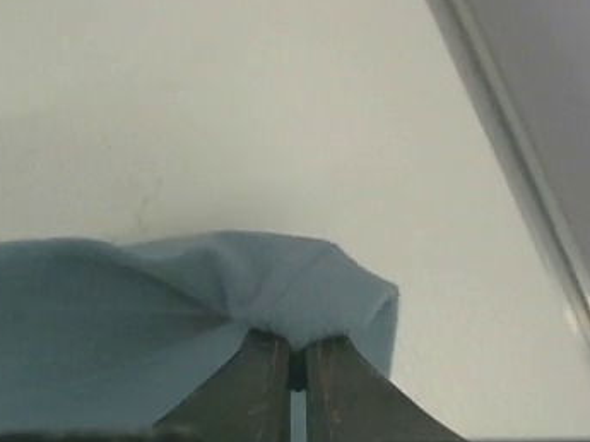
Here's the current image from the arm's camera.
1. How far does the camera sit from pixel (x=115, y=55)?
Looks like 13.6 inches.
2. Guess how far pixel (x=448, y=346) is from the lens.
Somewhere near 13.3 inches.
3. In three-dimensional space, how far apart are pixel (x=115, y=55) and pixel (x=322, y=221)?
Somewhere around 5.3 inches.
